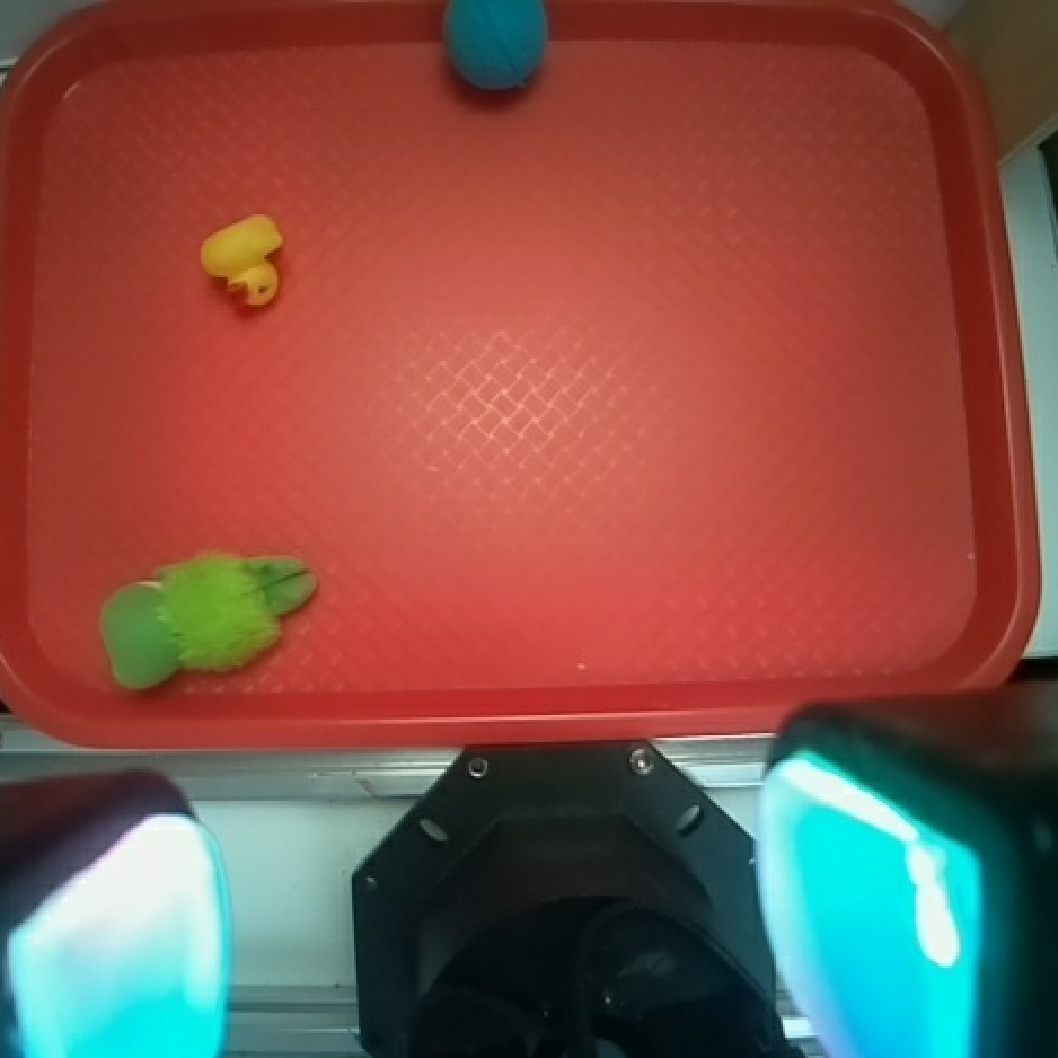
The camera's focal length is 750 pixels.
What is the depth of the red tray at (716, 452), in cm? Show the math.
Physical size ≈ 25.7 cm
Edge pixels: (503, 98), (503, 741)
Size in the image = 741 - 98 = 643 px
Distance from the camera = focal length * physical size / size in the image = 750 * 25.7 / 643 = 30.0 cm
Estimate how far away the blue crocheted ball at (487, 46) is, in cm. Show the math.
Physical size ≈ 4.1 cm
Edge pixels: (445, 46), (547, 46)
Size in the image = 547 - 445 = 102 px
Distance from the camera = focal length * physical size / size in the image = 750 * 4.1 / 102 = 30.1 cm
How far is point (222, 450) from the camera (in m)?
0.286
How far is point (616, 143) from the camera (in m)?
0.299
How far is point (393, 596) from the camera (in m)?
0.285
